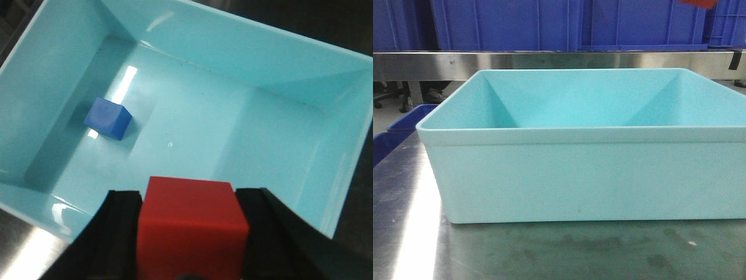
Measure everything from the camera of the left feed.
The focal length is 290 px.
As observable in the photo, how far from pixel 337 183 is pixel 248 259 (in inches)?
7.36

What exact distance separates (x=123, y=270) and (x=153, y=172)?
26.0 centimetres

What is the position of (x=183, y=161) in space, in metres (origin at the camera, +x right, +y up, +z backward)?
(-0.003, -0.036, -0.333)

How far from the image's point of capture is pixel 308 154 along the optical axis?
321mm

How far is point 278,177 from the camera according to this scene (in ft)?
1.04

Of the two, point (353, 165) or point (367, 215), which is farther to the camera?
point (367, 215)

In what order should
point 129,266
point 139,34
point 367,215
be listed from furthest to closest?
point 139,34 → point 367,215 → point 129,266

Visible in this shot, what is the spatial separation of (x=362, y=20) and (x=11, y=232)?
19.85 inches

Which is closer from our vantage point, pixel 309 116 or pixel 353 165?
pixel 353 165

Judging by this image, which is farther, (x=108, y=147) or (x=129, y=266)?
(x=108, y=147)

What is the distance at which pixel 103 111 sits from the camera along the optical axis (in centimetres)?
32.5

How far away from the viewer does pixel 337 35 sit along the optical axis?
365mm

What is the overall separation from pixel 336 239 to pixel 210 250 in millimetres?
270

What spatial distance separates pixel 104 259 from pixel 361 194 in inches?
12.53

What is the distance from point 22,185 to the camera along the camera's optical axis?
13.11 inches

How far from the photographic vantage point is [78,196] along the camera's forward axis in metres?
0.33

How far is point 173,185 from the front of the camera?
0.11 m

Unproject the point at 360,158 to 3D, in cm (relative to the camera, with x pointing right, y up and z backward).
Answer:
(19.5, -3.1, -32.5)

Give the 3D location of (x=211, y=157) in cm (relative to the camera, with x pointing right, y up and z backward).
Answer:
(2.9, -3.1, -33.1)

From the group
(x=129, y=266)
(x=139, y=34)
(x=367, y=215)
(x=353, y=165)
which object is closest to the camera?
(x=129, y=266)

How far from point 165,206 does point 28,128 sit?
0.948 ft

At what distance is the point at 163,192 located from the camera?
0.344 ft

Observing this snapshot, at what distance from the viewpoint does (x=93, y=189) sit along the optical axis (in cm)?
33.2
